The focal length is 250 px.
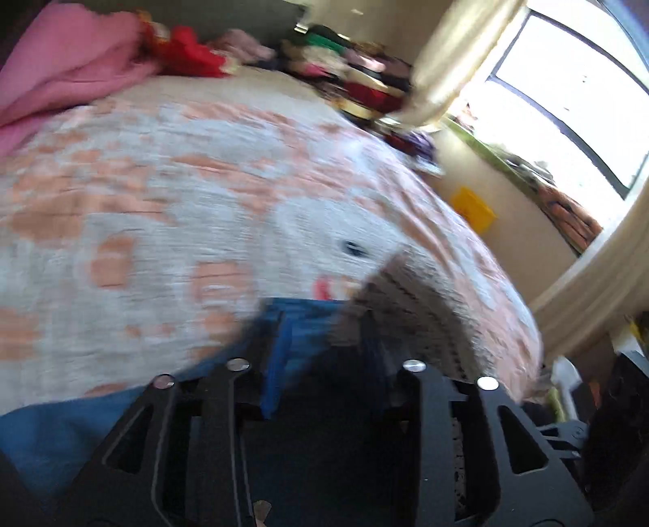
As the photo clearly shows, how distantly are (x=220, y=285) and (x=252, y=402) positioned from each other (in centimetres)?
13.1

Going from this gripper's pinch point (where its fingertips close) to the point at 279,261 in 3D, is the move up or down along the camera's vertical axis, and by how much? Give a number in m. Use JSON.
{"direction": "up", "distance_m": 0.032}

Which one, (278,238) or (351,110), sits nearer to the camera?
(278,238)

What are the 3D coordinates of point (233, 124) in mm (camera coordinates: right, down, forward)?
(-165, -245, 388)

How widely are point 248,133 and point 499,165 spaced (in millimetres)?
1653

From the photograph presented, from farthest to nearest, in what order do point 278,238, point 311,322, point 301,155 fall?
point 301,155, point 278,238, point 311,322

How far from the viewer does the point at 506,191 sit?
4.217 ft

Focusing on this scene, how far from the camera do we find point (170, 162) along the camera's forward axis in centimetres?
23.6

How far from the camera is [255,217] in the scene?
0.24 metres

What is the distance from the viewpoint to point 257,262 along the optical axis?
20.8cm

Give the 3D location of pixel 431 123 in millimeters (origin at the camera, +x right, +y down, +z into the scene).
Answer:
(725, -914, 1393)

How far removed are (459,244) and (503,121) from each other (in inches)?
73.97

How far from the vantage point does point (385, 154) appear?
62.9 cm

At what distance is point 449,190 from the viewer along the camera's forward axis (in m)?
1.60

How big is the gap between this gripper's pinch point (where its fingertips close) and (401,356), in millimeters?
54

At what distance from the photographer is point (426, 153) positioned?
1.42 meters

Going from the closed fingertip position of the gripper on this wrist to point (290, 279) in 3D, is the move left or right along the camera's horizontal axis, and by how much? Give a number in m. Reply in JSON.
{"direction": "left", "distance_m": 0.028}

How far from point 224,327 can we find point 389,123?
1685 millimetres

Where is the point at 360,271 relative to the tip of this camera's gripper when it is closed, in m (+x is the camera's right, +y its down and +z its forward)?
(0.039, -0.021, 0.130)

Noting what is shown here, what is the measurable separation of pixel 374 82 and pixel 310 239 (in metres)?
1.67

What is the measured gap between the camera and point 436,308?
0.392 feet

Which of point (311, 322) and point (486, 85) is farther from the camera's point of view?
point (486, 85)

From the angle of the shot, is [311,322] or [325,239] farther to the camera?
[325,239]

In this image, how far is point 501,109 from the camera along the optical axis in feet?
4.57

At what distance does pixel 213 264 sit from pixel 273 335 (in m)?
0.12

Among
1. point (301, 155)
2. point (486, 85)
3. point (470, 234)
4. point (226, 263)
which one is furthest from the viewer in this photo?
point (486, 85)

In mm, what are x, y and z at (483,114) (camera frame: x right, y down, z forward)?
(1343, -1210, 1525)
